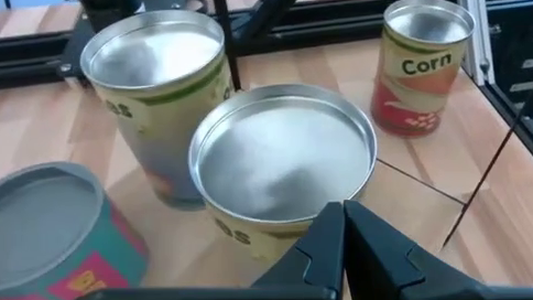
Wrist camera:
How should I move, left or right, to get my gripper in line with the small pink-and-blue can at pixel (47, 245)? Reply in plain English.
Left.

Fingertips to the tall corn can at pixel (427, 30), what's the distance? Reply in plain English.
It measures 7.0 inches.

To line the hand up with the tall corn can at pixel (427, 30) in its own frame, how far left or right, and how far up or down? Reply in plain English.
To line the gripper up with the tall corn can at pixel (427, 30) in its own frame, it should move 2.8 inches to the right and 2.1 inches up.

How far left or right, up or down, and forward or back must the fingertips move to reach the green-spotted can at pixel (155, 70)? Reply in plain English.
Should be 3.0 inches to the left, 1.5 inches up and 2.3 inches forward.

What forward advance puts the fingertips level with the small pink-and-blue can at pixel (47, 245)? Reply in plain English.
Looks like 1.0 inches.

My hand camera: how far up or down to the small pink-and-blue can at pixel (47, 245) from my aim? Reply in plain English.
Roughly 1.1 inches down.

